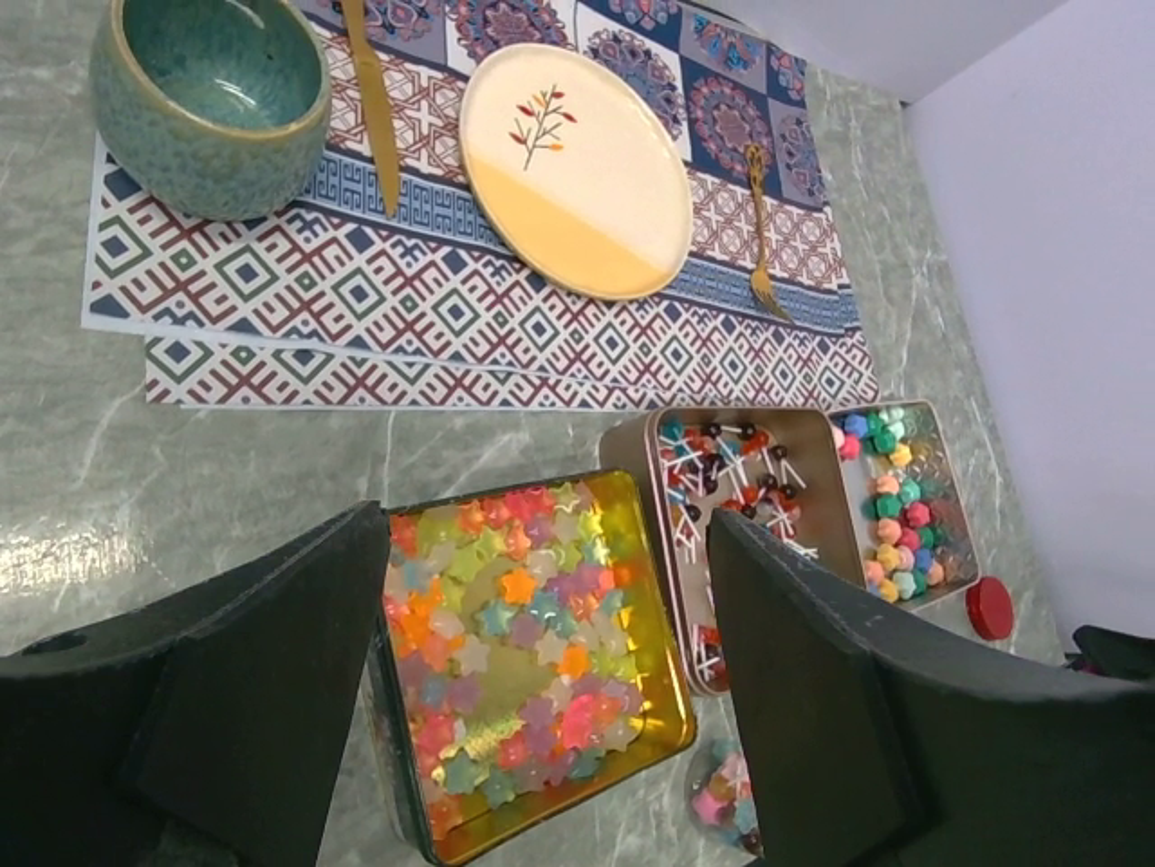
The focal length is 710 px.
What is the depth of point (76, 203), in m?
0.348
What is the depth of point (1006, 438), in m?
0.834
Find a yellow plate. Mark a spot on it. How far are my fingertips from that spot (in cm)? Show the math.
Where the fingertips would meet: pixel (546, 522), depth ≈ 14.9 cm
Yellow plate: pixel (574, 172), depth ≈ 52.7 cm
Ahead = object depth − fingertip depth = 52.7 − 14.9 = 37.8 cm
Right of the fingertips ≈ 0.6 cm
Down from the fingertips ≈ -21.6 cm
Total distance = √(ahead² + right² + down²) = √(37.8² + 0.6² + (-21.6)²) = 43.5 cm
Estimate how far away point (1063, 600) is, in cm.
82.3
